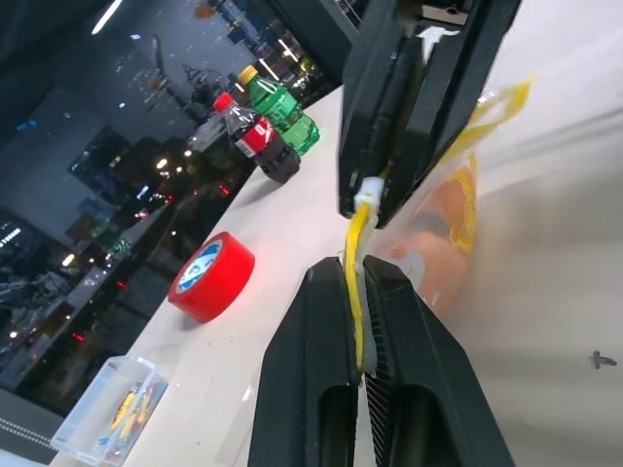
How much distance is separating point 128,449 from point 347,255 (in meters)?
0.390

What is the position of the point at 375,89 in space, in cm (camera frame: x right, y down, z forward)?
(1.5, -3.7, 9.4)

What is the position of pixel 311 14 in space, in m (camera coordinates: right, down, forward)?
(-0.004, -0.594, 0.987)

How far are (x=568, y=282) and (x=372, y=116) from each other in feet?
0.449

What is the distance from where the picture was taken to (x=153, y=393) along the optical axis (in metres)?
0.399

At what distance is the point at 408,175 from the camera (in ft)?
0.306

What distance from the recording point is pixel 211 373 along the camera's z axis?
360mm

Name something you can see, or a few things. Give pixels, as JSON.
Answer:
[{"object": "orange snack", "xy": [439, 216]}, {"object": "clear plastic bag", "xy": [458, 209]}]

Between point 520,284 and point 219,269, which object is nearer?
point 520,284

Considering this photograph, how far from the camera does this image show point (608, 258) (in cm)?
16.6

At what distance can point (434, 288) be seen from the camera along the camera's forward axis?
21.7 cm

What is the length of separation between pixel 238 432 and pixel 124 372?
26.4 centimetres

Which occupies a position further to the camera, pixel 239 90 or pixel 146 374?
pixel 239 90

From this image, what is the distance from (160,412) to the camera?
38.1cm

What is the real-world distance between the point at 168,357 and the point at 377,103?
442 millimetres

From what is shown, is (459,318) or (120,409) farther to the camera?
(120,409)

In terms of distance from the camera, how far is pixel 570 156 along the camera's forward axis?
21.9cm

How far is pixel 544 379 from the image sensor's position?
0.153m
